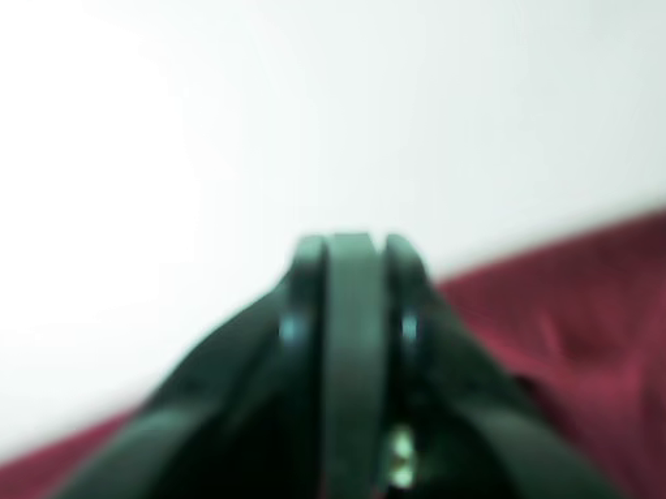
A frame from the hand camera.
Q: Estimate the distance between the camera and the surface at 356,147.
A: The depth is 179 mm.
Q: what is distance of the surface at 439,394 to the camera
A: Its depth is about 85 mm.
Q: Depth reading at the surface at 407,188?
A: Roughly 179 mm from the viewpoint.
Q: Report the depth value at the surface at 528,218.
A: About 179 mm from the camera.
